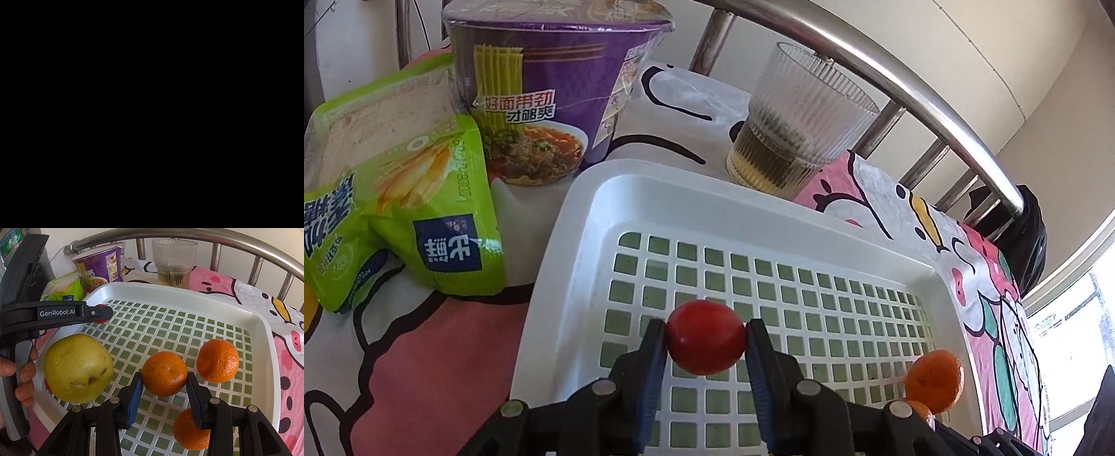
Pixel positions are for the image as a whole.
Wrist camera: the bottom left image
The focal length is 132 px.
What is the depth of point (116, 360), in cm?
15.3
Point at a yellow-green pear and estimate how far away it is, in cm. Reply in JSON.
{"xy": [78, 368], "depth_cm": 8.3}
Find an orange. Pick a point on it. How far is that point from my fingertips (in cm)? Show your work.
Where the fingertips would meet: pixel (163, 378), depth ≈ 12.9 cm
Orange: pixel (164, 373), depth ≈ 10.4 cm
Ahead = object depth − fingertip depth = 10.4 − 12.9 = -2.5 cm
Right of the fingertips ≈ 0.0 cm
Down from the fingertips ≈ -1.1 cm
Total distance = √(ahead² + right² + down²) = √((-2.5)² + 0.0² + (-1.1)²) = 2.7 cm
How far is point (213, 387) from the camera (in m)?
0.130
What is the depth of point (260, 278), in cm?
33.3
